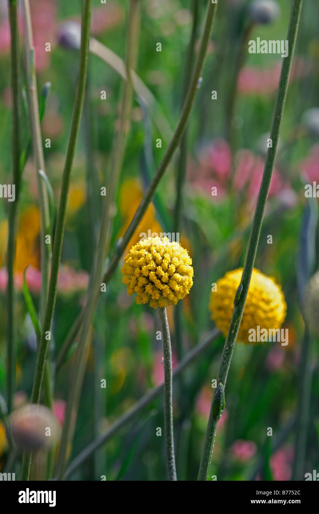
<question>Range to the thin green stalk at (x=168, y=395) in centimeters?</question>
<answer>about 29.9 centimetres</answer>
<question>Can you tell if the green leaf at (x=31, y=307) is more than 70 centimetres away from the camera?</question>
<answer>no</answer>
<question>Need to know if the fuzzy yellow florets at (x=255, y=304) is further from the camera than the spot at (x=155, y=266).</question>
<answer>yes</answer>
<question>How far are the green leaf at (x=31, y=307) and the fuzzy yellow florets at (x=255, y=304) from each other in centimeters?</question>
<answer>about 9.2 centimetres</answer>
<question>Compare the spot at (x=262, y=304) with the spot at (x=169, y=221): which one is closer to the camera?</question>
<answer>the spot at (x=262, y=304)</answer>
<question>Work out how far the spot at (x=154, y=251) is from the camera's viewpoint. In centimeters, please.</question>
<answer>about 29.6 centimetres</answer>
<question>How far apart are the spot at (x=169, y=221) and the thin green stalk at (x=168, y=395) in real space, point to point in centimeters?</question>
<answer>about 14.4 centimetres</answer>
